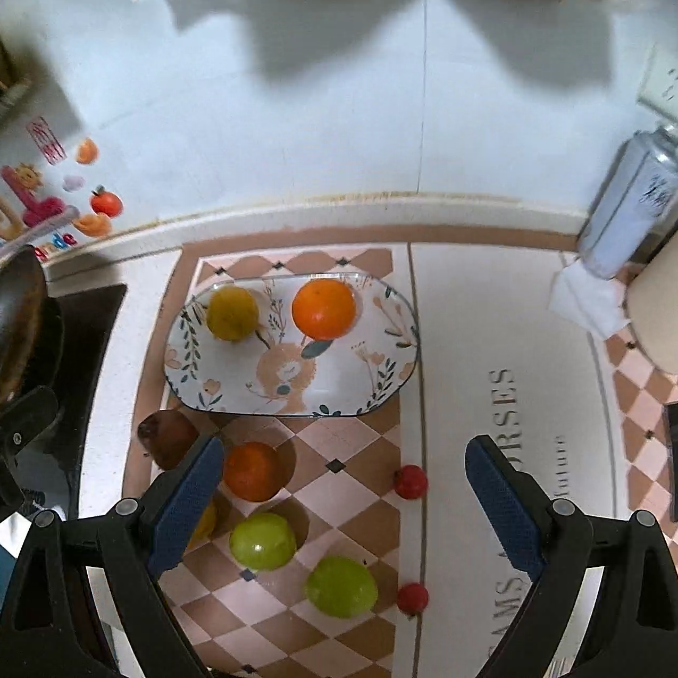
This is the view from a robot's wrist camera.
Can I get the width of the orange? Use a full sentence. The width of the orange is 6.5 centimeters.
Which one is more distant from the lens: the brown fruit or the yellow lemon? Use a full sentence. Between the yellow lemon and the brown fruit, the one that lies farther from the camera is the yellow lemon.
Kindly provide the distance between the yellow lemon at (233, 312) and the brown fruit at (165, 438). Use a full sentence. The straight-line distance between the yellow lemon and the brown fruit is 14.2 centimeters.
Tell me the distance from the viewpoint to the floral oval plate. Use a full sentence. From the lens, the floral oval plate is about 31.5 centimeters away.
